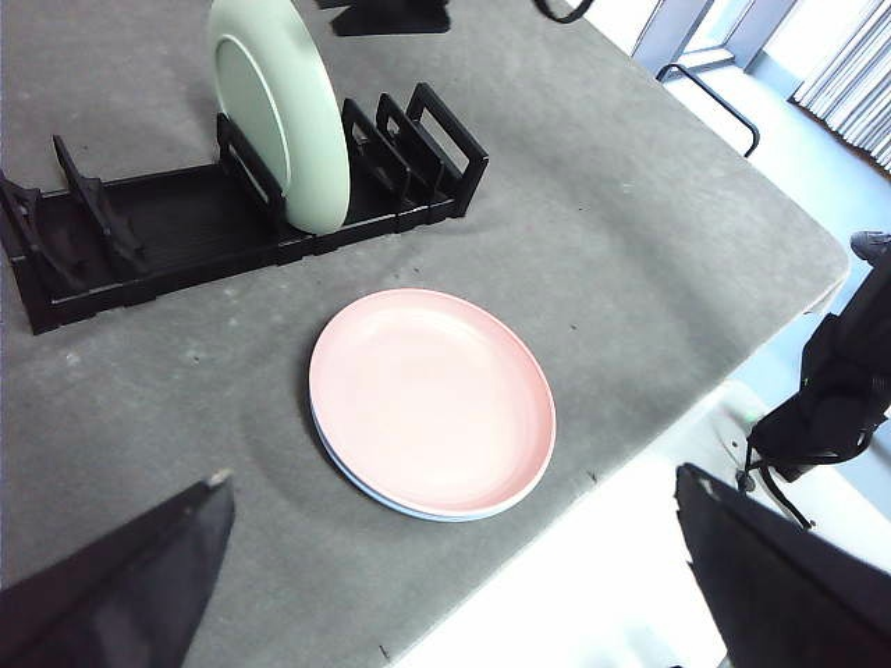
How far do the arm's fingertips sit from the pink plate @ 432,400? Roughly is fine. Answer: 394 millimeters
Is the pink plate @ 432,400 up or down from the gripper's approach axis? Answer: down
